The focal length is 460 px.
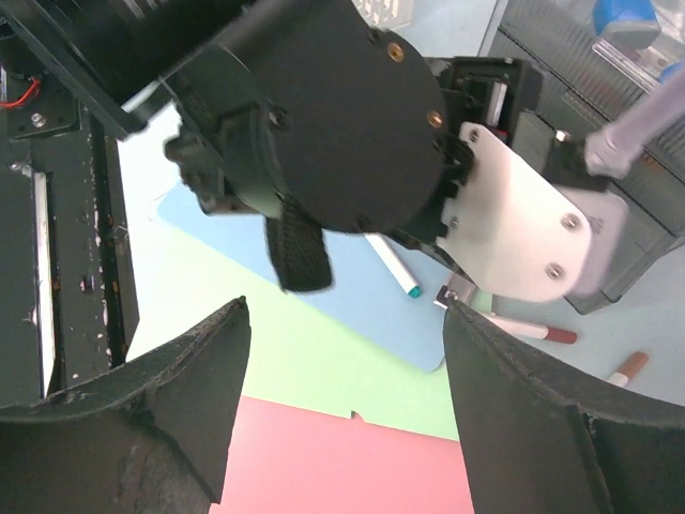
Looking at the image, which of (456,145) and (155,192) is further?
(155,192)

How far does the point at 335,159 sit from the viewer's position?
0.128 m

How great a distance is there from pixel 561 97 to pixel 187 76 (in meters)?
0.356

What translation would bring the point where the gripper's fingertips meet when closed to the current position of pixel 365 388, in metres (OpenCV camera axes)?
(0.018, 0.094, 0.243)

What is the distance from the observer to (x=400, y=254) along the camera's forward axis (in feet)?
1.425

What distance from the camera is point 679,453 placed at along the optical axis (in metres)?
0.046

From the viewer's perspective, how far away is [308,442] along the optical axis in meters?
0.380

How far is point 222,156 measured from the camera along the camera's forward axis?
0.509 feet

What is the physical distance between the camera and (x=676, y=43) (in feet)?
1.224

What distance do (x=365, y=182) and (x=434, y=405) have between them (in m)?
0.299

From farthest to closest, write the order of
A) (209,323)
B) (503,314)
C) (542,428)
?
(503,314) → (209,323) → (542,428)

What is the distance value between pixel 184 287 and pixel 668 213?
1.392 ft

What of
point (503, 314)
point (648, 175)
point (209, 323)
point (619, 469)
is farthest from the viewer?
point (503, 314)

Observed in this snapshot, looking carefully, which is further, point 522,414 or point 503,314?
point 503,314

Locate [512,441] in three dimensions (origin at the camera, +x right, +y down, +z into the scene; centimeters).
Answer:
(3.2, 3.5, 8.6)

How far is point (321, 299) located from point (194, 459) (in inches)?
12.84

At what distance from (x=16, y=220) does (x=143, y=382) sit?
0.470m

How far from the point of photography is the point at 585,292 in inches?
6.78

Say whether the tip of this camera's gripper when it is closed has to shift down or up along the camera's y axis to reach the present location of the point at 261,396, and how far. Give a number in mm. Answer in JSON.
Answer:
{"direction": "down", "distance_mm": 101}

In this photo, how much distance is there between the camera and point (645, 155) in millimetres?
357

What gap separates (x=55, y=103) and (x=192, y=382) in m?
0.525

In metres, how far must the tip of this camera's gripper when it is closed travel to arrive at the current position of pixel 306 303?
0.274

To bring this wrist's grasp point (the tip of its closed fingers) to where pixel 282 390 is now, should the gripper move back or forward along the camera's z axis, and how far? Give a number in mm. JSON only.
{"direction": "forward", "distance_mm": 244}

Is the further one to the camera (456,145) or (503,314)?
(503,314)

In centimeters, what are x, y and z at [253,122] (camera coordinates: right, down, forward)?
(-2.4, -3.6, 12.5)

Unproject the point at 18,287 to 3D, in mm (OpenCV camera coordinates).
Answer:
(-301, 28, 430)

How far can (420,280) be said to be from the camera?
0.426 metres
